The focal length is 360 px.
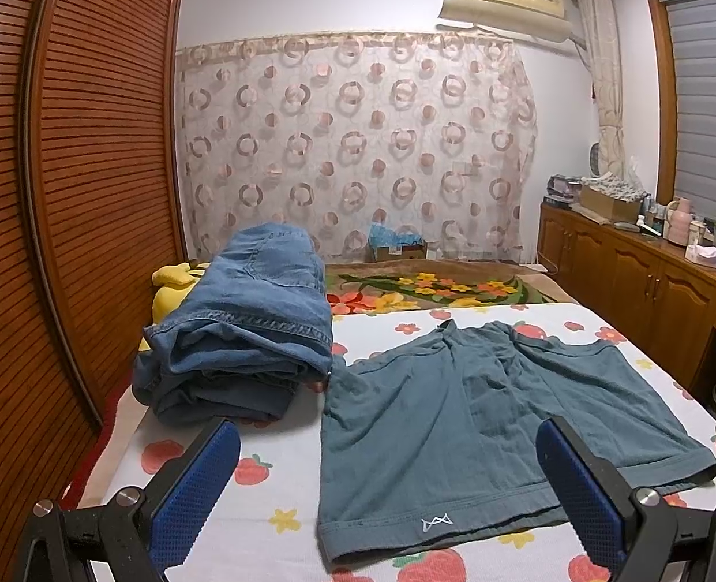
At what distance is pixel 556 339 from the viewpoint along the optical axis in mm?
413

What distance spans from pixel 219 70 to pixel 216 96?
0.167m

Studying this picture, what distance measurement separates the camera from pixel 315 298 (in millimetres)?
354

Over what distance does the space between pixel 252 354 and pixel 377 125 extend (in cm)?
190.8

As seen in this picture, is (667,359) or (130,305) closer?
(130,305)

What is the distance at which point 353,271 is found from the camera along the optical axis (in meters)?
1.468

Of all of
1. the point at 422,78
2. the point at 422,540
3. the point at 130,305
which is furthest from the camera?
the point at 422,78

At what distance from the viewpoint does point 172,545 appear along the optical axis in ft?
0.196

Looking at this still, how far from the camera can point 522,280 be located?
55.51 inches

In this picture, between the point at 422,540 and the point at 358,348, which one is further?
the point at 358,348

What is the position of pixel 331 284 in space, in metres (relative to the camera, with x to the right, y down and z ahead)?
(-0.101, -0.023, 1.359)

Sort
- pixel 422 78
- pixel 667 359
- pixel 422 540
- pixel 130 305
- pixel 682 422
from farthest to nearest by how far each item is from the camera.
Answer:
pixel 422 78 → pixel 667 359 → pixel 130 305 → pixel 682 422 → pixel 422 540

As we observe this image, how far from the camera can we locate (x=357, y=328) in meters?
0.494

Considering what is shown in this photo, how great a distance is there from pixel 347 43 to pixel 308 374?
2055mm

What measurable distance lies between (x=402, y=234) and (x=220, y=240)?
1132mm

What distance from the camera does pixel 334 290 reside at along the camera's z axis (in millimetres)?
1323

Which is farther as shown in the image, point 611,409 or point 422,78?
point 422,78

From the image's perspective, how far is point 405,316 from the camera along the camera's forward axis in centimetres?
52.2

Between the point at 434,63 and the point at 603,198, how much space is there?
121.2cm

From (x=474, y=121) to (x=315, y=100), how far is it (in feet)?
3.036

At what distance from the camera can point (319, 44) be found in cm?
170.8

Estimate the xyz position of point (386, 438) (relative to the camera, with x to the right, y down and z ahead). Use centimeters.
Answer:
(2.3, 12.5, 28.4)

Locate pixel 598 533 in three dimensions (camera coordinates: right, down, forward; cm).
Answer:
(5.4, 5.4, 5.3)
